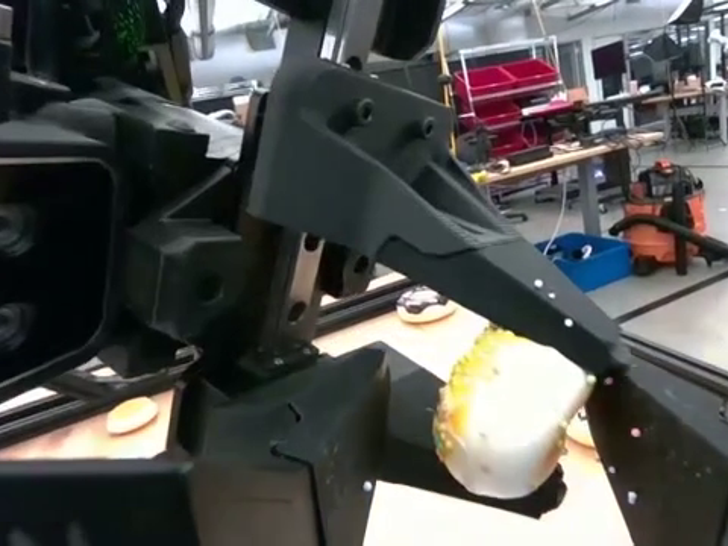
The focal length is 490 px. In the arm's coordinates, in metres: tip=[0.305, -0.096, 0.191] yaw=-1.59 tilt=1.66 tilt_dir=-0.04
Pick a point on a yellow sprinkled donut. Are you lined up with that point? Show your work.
Yellow sprinkled donut: pixel (505, 413)
Where the gripper would land if lowered vertically: (486, 360)
Gap right in the picture ≈ 0.001 m
Gap up in the picture ≈ -0.022 m
Picture right, in the arm's axes = (cos(yaw), sin(yaw)) = (cos(-1.59), sin(-1.59)) = (-0.019, -1.000)
Picture up, in the arm's axes = (-sin(yaw), cos(yaw)) = (1.000, -0.019)
Move = gap right * picture right + gap up * picture up = 0.001 * (-0.019, -1.000) + (-0.022) * (1.000, -0.019) = (-0.022, -0.001) m
Goal = tip + move = (0.305, -0.096) + (-0.022, -0.001) = (0.283, -0.097) m
Distance to move = sqrt((-0.022)^2 + (-0.001)^2) = 0.022 m
Lined up (within 0.02 m)? 0.022 >= 0.02, so no
